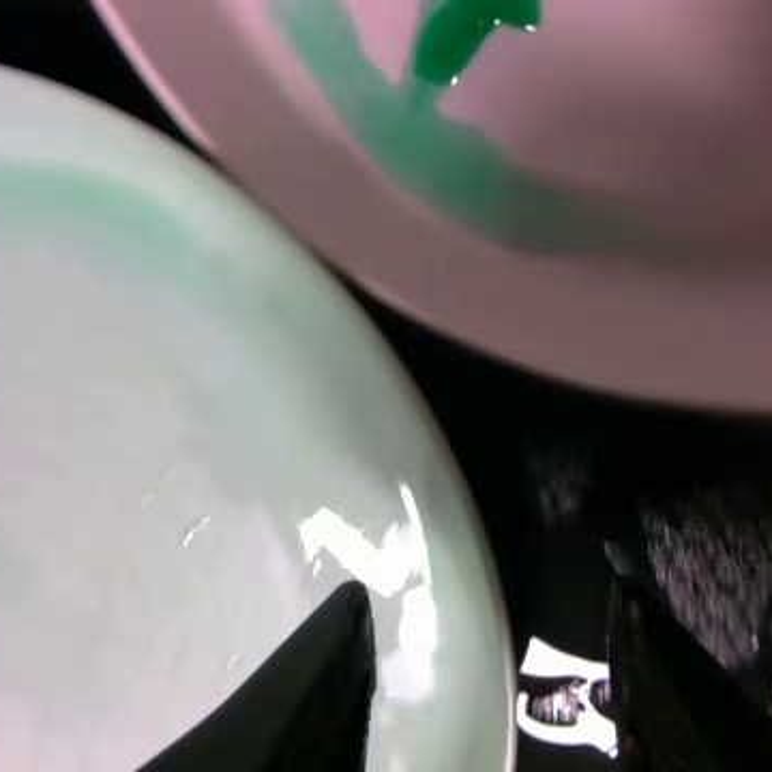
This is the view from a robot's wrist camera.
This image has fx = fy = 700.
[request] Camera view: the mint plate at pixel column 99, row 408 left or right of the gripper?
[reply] left
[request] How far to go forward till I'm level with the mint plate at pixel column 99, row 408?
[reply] 1.5 inches
